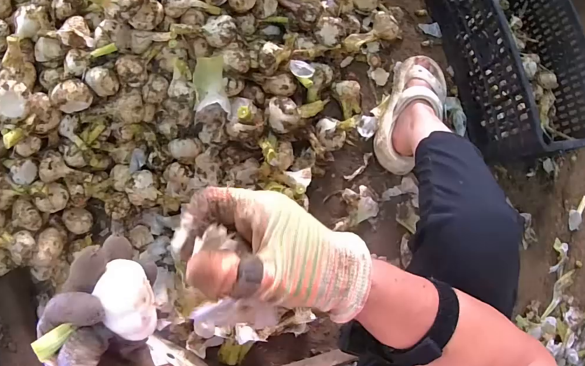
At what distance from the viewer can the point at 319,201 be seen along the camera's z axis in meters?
0.641

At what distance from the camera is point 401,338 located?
24.0 centimetres

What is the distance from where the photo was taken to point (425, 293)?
0.241 meters

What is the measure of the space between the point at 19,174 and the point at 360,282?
1.695 feet

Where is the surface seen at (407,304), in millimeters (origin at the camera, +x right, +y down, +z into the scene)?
(82, 80, 229)

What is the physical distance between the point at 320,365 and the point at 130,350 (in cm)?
44.8

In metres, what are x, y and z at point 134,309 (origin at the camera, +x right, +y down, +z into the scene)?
(-0.084, 0.070, 0.174)

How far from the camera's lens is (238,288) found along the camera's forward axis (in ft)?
0.629

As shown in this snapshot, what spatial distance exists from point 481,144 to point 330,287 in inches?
26.02

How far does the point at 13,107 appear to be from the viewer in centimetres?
37.4

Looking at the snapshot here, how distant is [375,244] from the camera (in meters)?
0.659

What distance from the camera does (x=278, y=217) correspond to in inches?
8.67

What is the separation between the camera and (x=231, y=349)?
1.881 feet

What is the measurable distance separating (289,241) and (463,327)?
0.154m

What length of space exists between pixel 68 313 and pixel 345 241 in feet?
0.598

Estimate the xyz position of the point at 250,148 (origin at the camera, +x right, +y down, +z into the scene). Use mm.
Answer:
(-70, -57, 601)

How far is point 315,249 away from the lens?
22.0 centimetres

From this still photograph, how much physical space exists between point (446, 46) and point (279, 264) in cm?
73.5
